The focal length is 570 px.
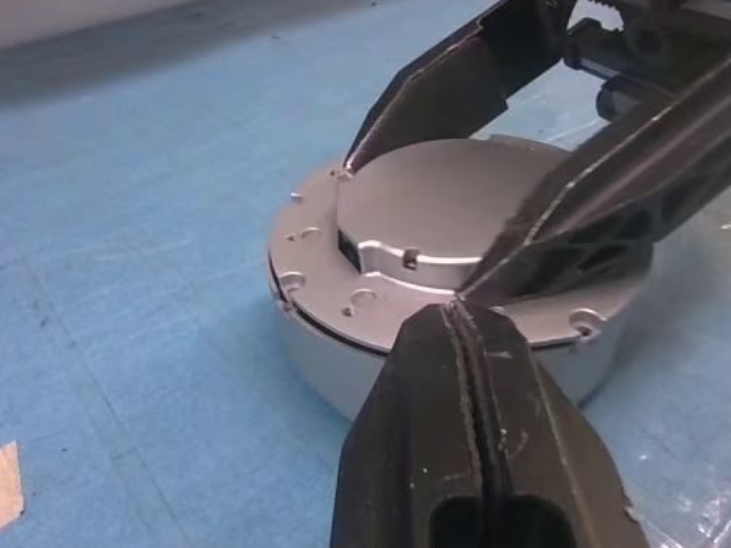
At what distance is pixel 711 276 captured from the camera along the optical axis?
17.7 centimetres

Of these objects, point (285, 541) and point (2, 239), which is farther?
point (2, 239)

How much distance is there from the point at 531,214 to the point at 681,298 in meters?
0.10

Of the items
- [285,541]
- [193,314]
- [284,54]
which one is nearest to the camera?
[285,541]

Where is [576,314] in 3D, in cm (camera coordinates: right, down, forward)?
(4.2, 0.8, 11.2)

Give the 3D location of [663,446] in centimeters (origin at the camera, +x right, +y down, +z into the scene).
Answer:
(7.1, 4.1, 13.3)

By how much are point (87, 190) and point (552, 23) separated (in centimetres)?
20.8

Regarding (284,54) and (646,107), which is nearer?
(646,107)

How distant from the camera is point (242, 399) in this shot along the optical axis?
0.506 ft

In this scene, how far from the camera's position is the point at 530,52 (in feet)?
0.51

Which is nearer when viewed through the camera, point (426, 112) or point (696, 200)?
point (696, 200)

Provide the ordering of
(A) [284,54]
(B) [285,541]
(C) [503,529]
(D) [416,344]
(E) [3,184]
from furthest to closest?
(A) [284,54] → (E) [3,184] → (B) [285,541] → (D) [416,344] → (C) [503,529]

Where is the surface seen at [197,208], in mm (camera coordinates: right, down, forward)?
(-69, -27, 236)

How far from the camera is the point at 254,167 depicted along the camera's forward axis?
10.39 inches

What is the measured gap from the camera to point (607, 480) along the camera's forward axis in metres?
0.06

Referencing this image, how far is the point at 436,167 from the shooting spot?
141 mm

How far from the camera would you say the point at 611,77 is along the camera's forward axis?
5.93 inches

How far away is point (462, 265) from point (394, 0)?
17.17 inches

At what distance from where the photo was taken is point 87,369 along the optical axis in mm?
171

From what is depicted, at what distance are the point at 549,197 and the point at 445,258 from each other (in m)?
0.02

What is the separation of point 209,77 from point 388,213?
0.28 meters

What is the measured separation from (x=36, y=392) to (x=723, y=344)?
196 mm

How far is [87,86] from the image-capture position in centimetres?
37.1
